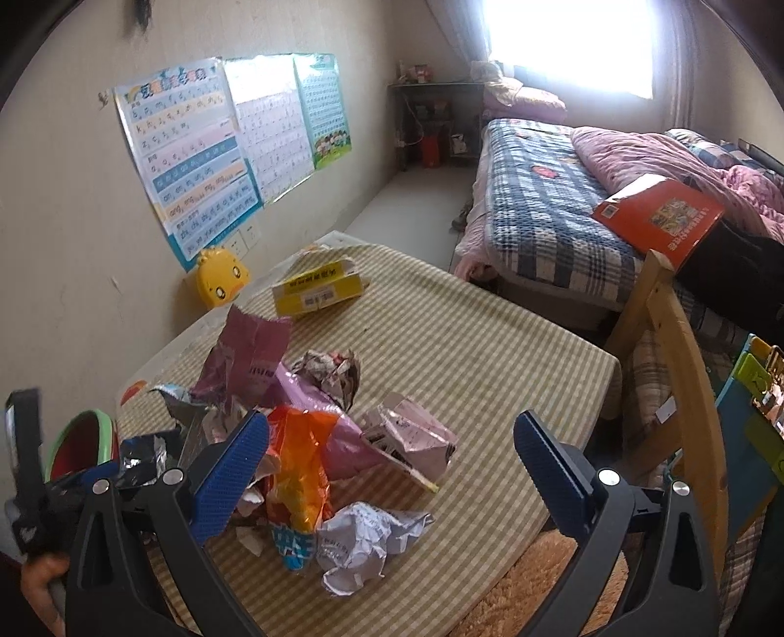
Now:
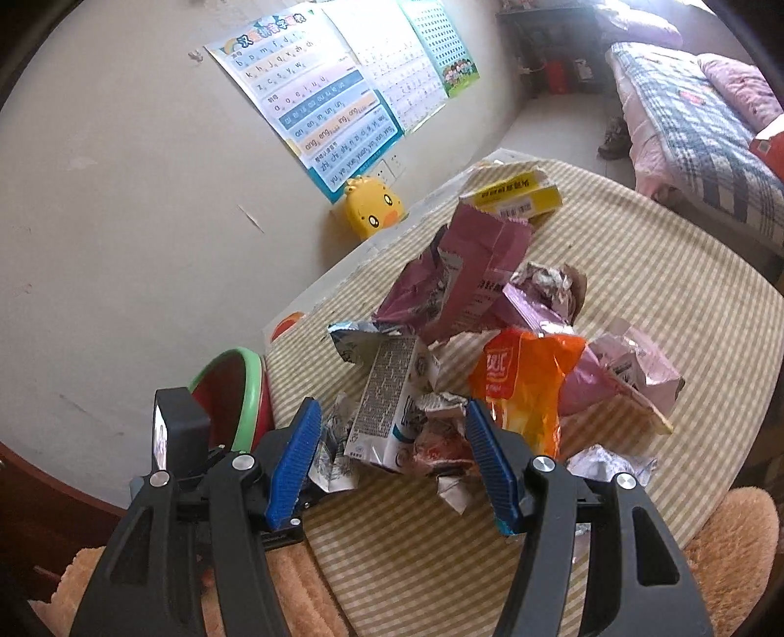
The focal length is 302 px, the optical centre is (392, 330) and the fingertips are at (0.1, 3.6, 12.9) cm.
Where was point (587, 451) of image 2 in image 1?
[345, 508]
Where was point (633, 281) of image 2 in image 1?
[421, 358]
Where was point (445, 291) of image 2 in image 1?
[227, 375]
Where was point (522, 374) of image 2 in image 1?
[287, 443]
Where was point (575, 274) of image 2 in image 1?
[352, 359]
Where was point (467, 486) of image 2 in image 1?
[259, 534]
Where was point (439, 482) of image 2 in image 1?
[237, 530]
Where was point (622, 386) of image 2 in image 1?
[381, 453]
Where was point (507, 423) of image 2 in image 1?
[276, 480]
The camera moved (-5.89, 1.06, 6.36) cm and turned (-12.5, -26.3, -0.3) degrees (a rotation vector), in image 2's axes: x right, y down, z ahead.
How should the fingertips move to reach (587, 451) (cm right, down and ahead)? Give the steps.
Same point in image 1: (345, 508)
Lens distortion: too large to triangulate
Depth by eye ≈ 14.3 cm
Right of the camera ≈ 11.7 cm
Down from the camera ≈ 7.3 cm
Offset = (right, down, depth) - fingertips = (11.7, 7.3, 14.3) - (0.1, 3.6, 12.9) = (11.6, 3.7, 1.4) cm
Between the fingers? no
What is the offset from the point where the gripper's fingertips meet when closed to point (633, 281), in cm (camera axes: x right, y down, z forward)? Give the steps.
Same point in image 1: (421, 358)
Lens distortion: too large to triangulate
Depth by eye ≈ 22.3 cm
Right of the camera ≈ 23.7 cm
Down from the camera ≈ -4.8 cm
Offset = (right, down, depth) - fingertips = (23.7, -4.8, 22.3) - (0.1, 3.6, 12.9) = (23.6, -8.4, 9.4) cm
Between the fingers? no
